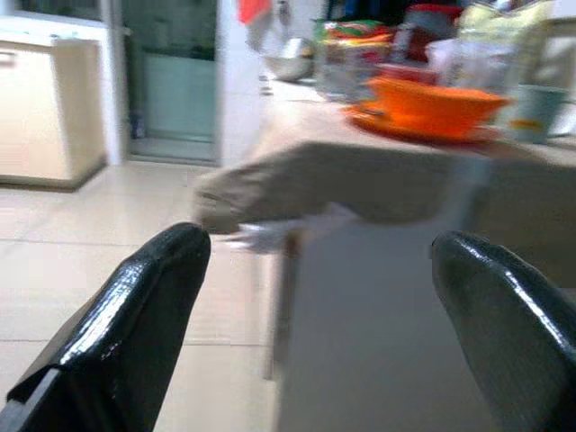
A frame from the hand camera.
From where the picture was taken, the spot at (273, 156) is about 39.0cm away.
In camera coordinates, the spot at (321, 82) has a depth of 77.6cm.
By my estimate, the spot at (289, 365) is 56.0cm from the camera.
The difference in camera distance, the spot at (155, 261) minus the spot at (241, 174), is -32.0cm.
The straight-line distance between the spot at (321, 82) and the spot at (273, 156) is 45.2cm.
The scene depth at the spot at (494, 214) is 44.9cm.
